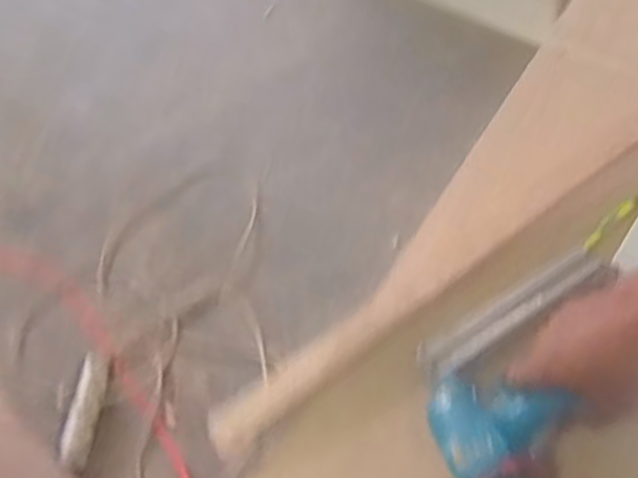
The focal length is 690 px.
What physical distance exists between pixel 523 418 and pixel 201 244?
1.316 meters

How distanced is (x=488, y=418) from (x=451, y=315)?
13.0 centimetres

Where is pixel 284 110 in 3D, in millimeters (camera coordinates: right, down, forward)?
(-91, -365, 1997)

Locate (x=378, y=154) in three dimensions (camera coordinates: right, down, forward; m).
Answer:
(0.158, -0.219, 1.798)

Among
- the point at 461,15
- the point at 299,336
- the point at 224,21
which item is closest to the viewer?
the point at 299,336

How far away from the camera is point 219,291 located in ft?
5.717

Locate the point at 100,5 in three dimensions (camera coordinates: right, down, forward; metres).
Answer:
(-0.668, -0.742, 2.322)

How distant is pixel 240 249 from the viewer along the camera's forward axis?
1.807m

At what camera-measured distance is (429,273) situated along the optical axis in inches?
28.42

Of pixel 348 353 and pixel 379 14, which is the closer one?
pixel 348 353

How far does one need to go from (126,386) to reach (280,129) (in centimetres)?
73.7

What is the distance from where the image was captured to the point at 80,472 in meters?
1.611

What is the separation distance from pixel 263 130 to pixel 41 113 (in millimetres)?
684

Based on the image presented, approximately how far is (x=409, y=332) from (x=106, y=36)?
188.6 centimetres

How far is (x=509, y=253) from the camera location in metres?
0.710

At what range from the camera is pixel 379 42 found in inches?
75.31

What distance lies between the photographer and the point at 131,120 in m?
2.186

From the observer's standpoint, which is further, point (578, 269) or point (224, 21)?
point (224, 21)

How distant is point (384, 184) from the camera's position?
1.739 meters

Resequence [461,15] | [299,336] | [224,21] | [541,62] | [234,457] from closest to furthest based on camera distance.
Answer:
[234,457] < [541,62] < [299,336] < [461,15] < [224,21]

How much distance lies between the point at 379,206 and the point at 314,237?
176 millimetres

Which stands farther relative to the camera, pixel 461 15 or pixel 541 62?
pixel 461 15

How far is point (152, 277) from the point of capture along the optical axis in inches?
70.54
